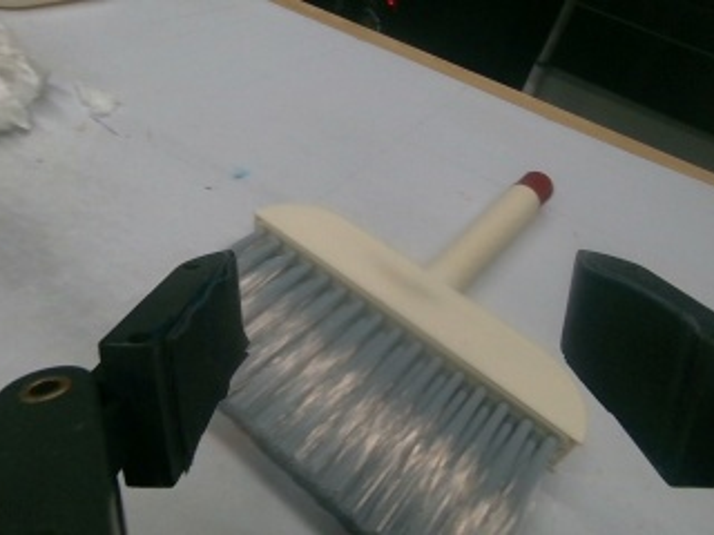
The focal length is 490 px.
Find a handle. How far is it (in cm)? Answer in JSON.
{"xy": [505, 217], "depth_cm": 28.0}
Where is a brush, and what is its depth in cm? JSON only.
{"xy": [413, 411], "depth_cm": 17.3}
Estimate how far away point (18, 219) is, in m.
0.213
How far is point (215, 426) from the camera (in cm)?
16.6
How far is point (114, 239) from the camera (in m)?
0.217
